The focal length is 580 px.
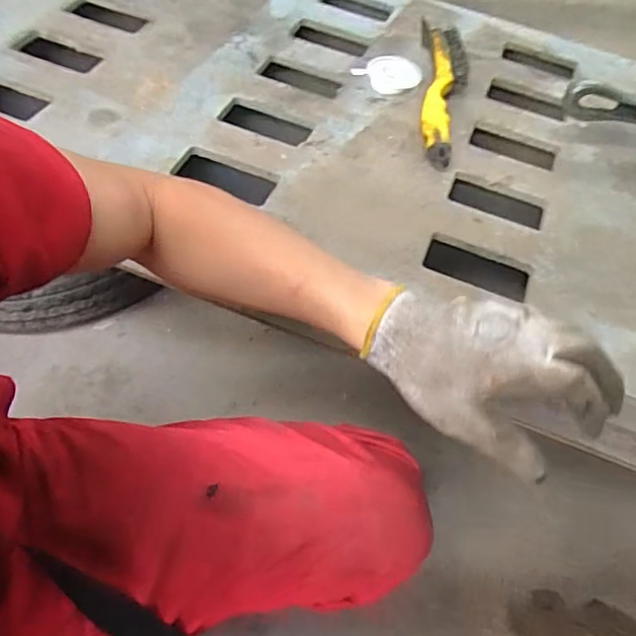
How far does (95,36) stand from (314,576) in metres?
0.71

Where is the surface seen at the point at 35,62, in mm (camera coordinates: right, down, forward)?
(-349, -316, 720)

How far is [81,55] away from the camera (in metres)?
0.75

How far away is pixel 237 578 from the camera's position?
51.5cm

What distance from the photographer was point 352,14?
0.87 metres

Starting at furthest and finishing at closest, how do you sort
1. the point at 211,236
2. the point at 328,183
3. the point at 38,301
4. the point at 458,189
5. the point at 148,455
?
the point at 38,301 → the point at 458,189 → the point at 328,183 → the point at 148,455 → the point at 211,236

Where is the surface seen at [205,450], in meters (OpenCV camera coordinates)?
(-0.108, 0.126, 0.555)

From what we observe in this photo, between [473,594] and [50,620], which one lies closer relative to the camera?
[50,620]

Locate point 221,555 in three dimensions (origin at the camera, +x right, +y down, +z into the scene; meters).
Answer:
(-0.086, 0.210, 0.515)

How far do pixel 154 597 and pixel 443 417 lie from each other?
29.5 centimetres

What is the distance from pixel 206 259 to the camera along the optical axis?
45.7cm

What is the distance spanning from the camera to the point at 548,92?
80.5cm

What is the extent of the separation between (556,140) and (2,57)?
69.6 cm

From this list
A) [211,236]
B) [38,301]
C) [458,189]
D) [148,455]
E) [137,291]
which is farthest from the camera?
[137,291]

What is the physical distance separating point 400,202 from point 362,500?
1.040ft

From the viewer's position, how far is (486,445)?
394 millimetres

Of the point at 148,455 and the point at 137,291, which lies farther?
the point at 137,291

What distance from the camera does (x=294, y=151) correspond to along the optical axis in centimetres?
66.5

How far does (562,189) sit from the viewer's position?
2.215 feet

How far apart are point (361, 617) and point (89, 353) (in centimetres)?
61.0

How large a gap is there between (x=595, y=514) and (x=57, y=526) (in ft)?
2.37

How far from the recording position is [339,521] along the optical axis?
21.23 inches

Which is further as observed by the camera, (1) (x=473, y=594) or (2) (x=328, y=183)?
(1) (x=473, y=594)
